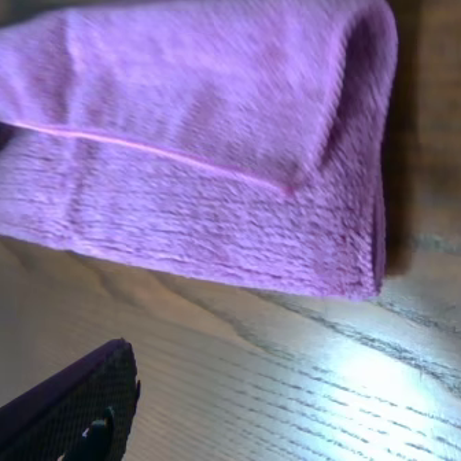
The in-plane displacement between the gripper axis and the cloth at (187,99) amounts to 2 inches left and 1 inch up.
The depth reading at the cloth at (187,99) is 7 inches.
